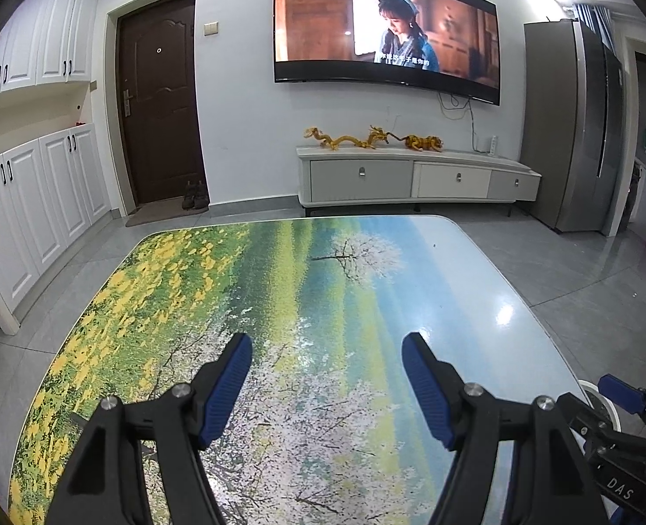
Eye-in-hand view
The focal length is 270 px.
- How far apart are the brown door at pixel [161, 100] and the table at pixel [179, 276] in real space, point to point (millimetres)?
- 2226 mm
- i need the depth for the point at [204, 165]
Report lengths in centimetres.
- 151 cm
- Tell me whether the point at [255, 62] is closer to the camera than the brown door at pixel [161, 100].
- Yep
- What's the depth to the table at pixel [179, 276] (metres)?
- 0.33 m
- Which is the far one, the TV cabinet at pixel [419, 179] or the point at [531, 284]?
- The TV cabinet at pixel [419, 179]
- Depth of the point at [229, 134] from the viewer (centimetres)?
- 142 cm
